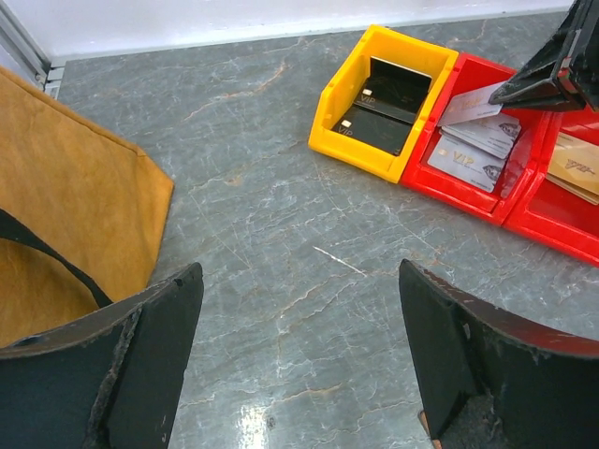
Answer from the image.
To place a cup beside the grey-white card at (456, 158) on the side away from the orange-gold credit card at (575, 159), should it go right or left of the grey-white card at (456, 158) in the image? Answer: left
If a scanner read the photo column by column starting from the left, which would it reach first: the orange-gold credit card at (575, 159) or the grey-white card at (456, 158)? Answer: the grey-white card
